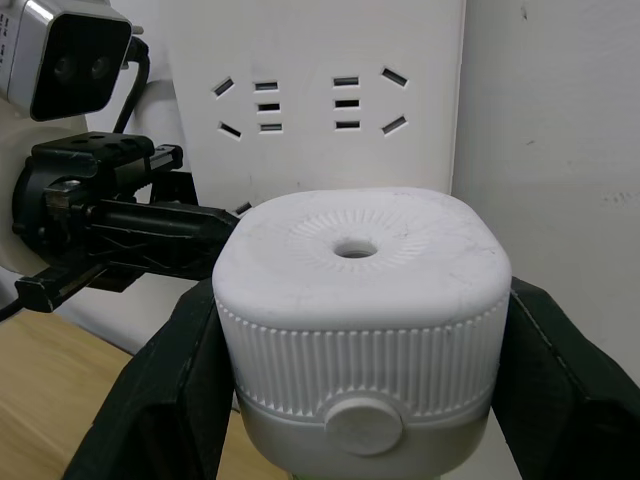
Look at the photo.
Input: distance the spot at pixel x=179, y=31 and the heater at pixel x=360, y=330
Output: ~9.9 cm.
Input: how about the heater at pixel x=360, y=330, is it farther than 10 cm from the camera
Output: Nope.
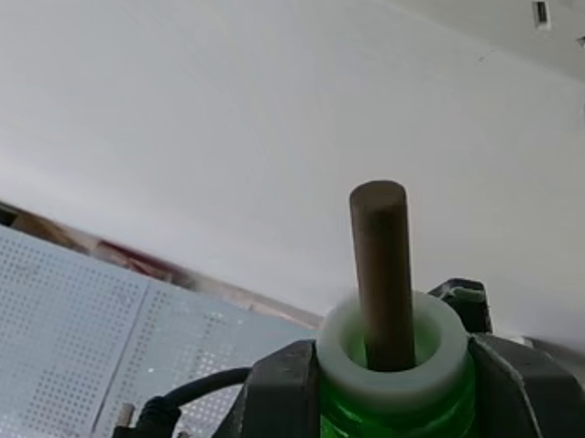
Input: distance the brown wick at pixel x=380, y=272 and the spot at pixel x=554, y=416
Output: ~2.7 cm.
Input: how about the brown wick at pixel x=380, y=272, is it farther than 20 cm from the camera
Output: Nope.
